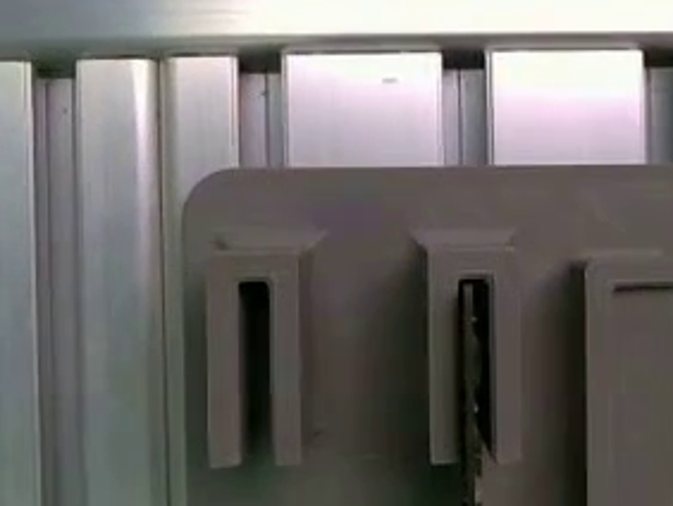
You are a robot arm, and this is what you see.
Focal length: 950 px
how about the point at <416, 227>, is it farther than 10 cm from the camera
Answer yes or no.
yes
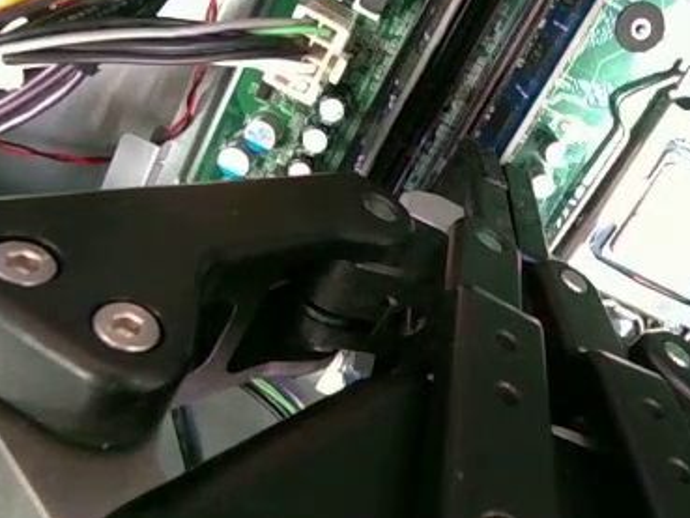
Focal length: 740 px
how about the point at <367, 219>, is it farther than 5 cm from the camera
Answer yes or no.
yes
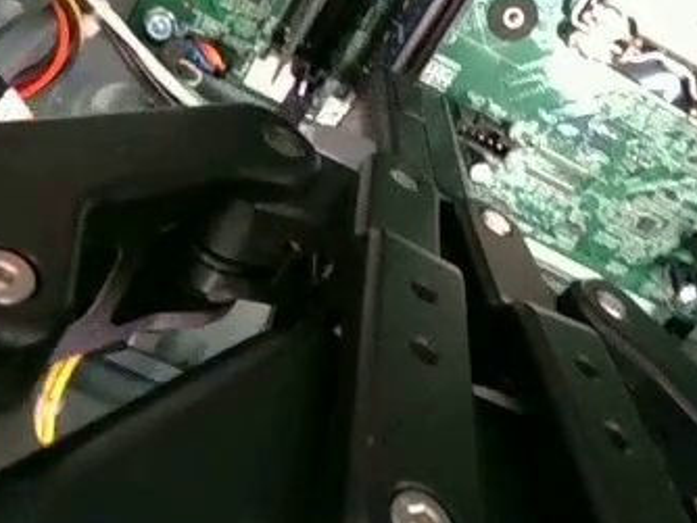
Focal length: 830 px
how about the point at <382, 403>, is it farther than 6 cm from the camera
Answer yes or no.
yes
